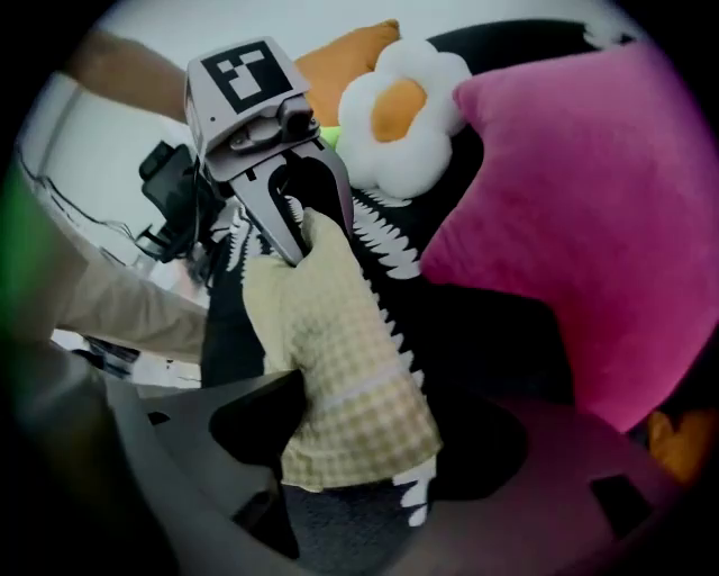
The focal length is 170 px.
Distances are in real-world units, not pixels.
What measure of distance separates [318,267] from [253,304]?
60 mm

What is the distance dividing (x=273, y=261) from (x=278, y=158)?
9.4cm

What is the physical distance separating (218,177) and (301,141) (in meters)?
0.08

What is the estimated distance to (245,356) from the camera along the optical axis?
0.17 metres

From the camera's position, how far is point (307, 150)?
0.13 m

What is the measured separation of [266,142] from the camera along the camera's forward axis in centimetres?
11.0

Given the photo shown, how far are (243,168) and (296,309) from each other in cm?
12.5

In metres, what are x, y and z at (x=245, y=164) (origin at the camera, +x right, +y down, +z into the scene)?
(-0.096, -0.102, 0.106)

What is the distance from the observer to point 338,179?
0.512 ft

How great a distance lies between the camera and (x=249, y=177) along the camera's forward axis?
11.5 cm

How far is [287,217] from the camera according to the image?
138 mm

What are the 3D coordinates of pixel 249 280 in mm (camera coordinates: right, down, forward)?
(-93, -7, 126)

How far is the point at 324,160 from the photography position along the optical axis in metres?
0.14

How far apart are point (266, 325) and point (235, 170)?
12.8 centimetres

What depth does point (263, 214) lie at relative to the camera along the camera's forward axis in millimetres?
123

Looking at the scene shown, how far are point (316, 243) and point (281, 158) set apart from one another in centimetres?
8.6

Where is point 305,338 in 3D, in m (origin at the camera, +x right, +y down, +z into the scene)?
(-0.035, 0.031, 0.101)

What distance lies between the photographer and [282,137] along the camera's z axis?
11.4 centimetres
